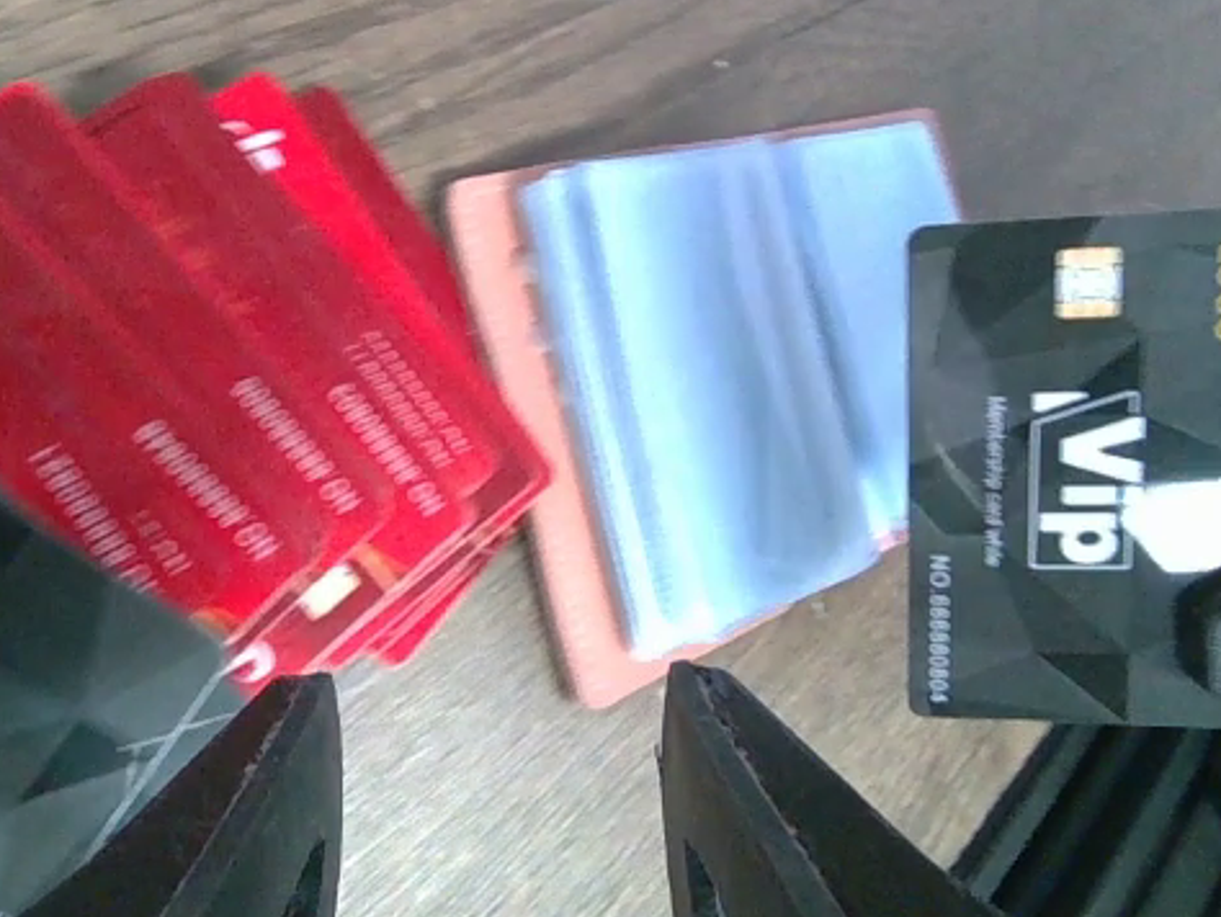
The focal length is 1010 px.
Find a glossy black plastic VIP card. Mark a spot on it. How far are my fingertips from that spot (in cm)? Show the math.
Where the fingertips would meet: pixel (503, 732), depth ≈ 9.5 cm
Glossy black plastic VIP card: pixel (1096, 392), depth ≈ 15.6 cm
Ahead = object depth - fingertip depth = 15.6 - 9.5 = 6.1 cm
Right of the fingertips ≈ 9.3 cm
Down from the fingertips ≈ -3.0 cm
Straight-line distance = sqrt(ahead^2 + right^2 + down^2) = sqrt(6.1^2 + 9.3^2 + (-3.0)^2) = 11.5 cm
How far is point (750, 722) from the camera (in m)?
0.078
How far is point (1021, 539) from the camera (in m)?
0.162
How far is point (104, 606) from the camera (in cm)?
14.3
